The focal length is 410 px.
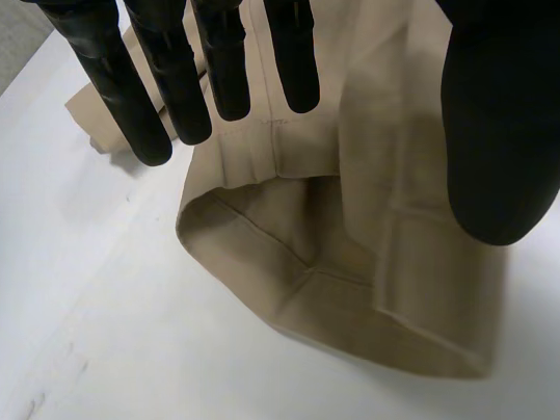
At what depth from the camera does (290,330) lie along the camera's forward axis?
19.4 centimetres

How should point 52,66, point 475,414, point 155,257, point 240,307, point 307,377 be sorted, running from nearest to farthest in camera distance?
point 475,414 < point 307,377 < point 240,307 < point 155,257 < point 52,66

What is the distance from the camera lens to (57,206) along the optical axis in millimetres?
376

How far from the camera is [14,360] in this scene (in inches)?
11.73

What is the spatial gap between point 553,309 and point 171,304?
0.192m

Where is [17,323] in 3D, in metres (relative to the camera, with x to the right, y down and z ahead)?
(-0.203, 0.088, 0.319)

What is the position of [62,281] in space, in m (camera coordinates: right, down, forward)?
(-0.166, 0.054, 0.315)

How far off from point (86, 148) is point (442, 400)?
0.376 meters

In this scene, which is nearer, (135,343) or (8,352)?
(135,343)

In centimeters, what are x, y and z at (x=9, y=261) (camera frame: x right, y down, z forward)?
(-24.5, 4.7, 37.5)

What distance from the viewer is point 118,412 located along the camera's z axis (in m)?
0.225

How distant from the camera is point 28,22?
66.9 cm

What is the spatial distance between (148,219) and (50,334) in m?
0.105

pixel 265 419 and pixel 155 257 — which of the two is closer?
pixel 265 419

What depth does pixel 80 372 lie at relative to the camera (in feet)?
0.838

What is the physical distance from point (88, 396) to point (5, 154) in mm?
401

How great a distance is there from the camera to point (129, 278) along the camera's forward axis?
0.275 metres

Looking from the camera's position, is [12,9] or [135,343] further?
[12,9]

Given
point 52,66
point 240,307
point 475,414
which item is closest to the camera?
point 475,414

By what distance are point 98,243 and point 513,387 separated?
282 millimetres

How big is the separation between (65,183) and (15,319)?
0.424 ft

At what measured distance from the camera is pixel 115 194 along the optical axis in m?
0.333

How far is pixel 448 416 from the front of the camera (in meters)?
0.146
